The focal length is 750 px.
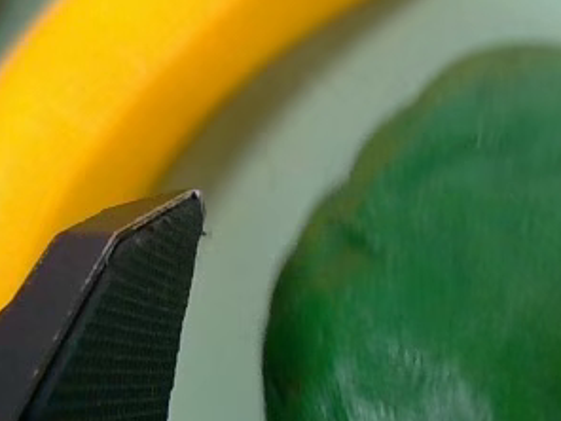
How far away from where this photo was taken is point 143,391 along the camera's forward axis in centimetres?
8.3

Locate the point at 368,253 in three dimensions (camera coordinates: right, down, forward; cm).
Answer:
(0.9, 0.4, 7.5)

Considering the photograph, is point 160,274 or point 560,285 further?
point 160,274

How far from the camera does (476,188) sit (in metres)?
0.07

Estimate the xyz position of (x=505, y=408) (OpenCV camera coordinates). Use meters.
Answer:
(0.020, 0.018, 0.065)

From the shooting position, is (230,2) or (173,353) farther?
(230,2)

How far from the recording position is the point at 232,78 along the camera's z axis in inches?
5.37

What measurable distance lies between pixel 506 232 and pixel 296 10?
75 mm

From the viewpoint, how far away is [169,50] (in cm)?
13.1

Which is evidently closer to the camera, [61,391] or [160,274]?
[61,391]

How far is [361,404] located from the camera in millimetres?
70

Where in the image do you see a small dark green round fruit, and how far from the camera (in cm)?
(522, 294), 6.8 cm

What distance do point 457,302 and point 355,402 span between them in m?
0.01

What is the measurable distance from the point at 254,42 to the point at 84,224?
6.1cm

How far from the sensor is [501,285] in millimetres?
69

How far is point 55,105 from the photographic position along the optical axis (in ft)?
0.43

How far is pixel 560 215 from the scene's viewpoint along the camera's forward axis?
71 millimetres

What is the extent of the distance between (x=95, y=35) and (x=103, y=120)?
15 mm
